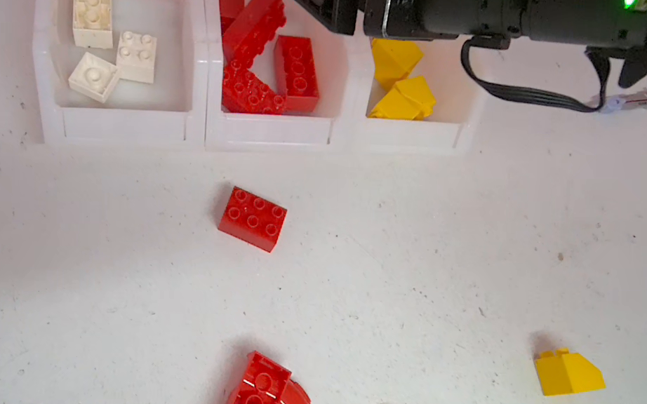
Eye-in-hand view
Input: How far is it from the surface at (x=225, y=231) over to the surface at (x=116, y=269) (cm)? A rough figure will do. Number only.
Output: 9
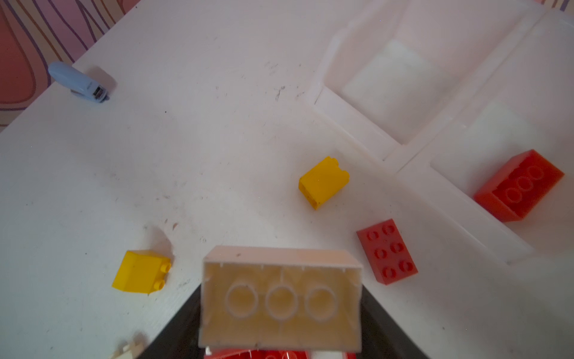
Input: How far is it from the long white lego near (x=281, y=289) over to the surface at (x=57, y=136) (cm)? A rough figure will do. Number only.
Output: 38
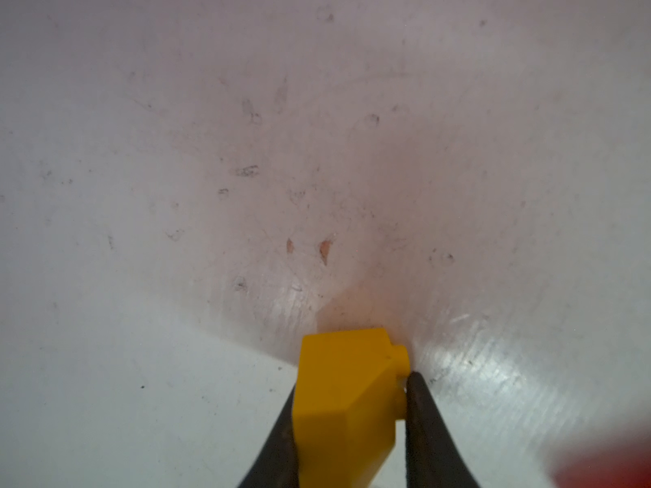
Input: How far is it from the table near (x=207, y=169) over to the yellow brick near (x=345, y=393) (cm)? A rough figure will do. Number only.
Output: 8
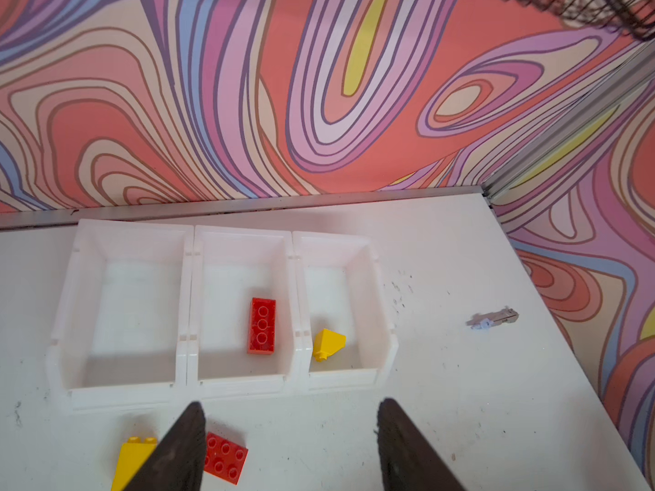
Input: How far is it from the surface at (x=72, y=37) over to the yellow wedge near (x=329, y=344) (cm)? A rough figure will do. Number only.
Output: 40
